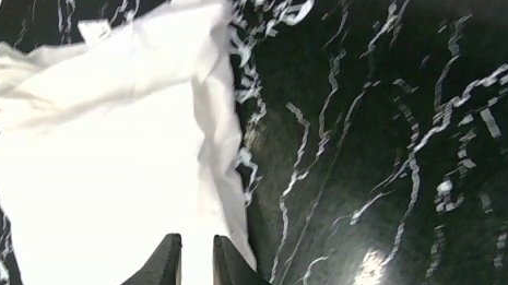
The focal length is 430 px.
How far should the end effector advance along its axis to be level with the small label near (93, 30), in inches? 10 in.
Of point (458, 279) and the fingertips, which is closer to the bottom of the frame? Point (458, 279).
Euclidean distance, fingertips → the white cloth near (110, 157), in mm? 186 mm.
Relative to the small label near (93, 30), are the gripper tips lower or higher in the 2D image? Lower.
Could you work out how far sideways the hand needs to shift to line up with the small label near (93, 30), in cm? Left: 9 cm.
